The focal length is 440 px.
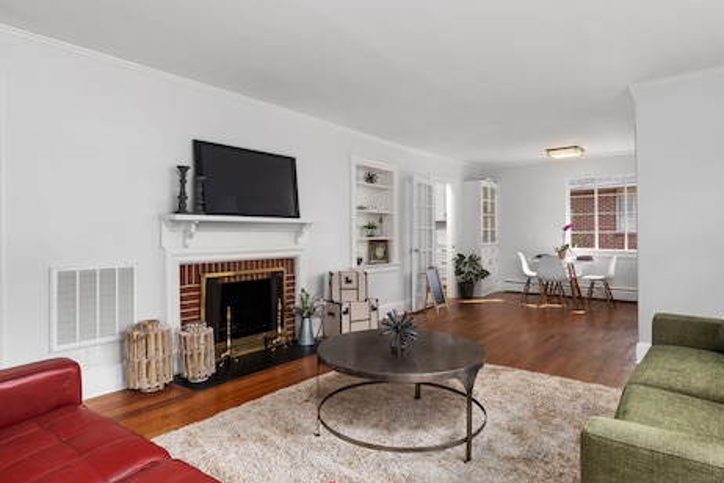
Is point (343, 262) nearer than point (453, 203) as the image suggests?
Yes

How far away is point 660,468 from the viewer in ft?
3.64

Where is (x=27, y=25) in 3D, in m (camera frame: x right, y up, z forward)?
(-2.05, 1.32, 2.71)

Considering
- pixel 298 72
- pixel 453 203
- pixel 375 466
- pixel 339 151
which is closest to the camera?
pixel 375 466

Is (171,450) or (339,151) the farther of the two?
(339,151)

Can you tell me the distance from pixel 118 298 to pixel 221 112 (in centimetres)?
181

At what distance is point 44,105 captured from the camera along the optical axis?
290cm

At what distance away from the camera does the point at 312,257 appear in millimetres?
4787

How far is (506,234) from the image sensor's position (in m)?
8.45

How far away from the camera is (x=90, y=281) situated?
309cm

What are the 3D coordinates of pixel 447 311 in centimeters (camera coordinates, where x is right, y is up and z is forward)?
(126, -103, 650)

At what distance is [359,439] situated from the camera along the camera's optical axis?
7.86ft

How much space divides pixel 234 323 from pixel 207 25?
249 centimetres

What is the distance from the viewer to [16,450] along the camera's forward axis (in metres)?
1.44

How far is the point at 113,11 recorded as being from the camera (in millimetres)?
2548

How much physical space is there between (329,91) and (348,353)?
8.06 feet

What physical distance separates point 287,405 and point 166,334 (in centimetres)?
111

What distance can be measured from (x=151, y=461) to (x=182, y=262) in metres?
2.43

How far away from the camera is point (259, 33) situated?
2.83m

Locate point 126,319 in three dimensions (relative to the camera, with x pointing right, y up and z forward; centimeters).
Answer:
(-176, -58, 329)

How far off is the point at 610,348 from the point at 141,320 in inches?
167

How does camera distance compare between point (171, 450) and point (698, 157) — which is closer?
point (171, 450)

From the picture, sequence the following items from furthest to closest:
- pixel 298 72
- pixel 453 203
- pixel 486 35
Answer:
pixel 453 203
pixel 298 72
pixel 486 35
